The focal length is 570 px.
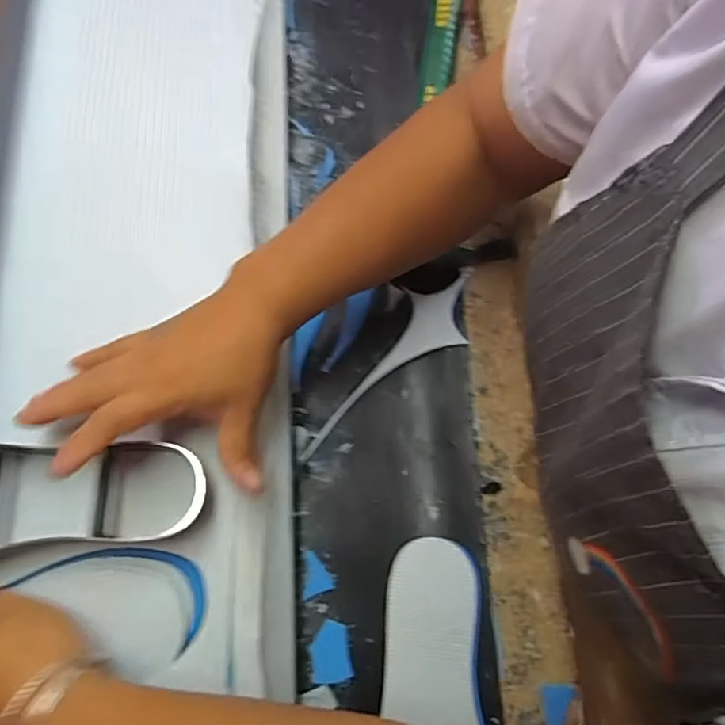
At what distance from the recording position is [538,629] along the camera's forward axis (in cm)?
40.1

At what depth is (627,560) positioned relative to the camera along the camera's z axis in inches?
9.16

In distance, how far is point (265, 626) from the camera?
0.36 metres

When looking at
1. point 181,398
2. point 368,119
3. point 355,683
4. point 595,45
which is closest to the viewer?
point 595,45

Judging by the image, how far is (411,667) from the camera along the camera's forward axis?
0.39m

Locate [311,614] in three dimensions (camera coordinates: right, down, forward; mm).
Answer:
(-37, 182, 411)

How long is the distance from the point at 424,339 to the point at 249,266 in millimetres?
162

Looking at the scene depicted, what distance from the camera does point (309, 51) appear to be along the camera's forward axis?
22.42 inches

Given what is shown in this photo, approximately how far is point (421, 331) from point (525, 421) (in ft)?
0.36

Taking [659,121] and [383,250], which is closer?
[659,121]

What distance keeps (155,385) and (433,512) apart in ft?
0.73

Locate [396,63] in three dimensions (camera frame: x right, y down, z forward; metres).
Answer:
(0.033, -0.287, 0.559)

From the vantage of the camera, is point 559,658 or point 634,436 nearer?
point 634,436

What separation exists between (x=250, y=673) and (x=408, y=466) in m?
0.18

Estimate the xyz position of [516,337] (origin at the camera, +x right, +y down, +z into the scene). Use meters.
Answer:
(0.125, -0.020, 0.472)

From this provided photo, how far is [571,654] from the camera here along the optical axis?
395 millimetres

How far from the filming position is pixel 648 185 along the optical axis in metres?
0.24

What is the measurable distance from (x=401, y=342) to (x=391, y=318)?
25 mm

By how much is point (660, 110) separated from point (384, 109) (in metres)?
0.36

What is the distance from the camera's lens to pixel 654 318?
9.18 inches

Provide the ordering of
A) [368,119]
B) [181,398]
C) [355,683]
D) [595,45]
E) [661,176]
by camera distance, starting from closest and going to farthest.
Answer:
1. [661,176]
2. [595,45]
3. [181,398]
4. [355,683]
5. [368,119]

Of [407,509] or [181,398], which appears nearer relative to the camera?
[181,398]

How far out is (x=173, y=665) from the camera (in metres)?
0.35
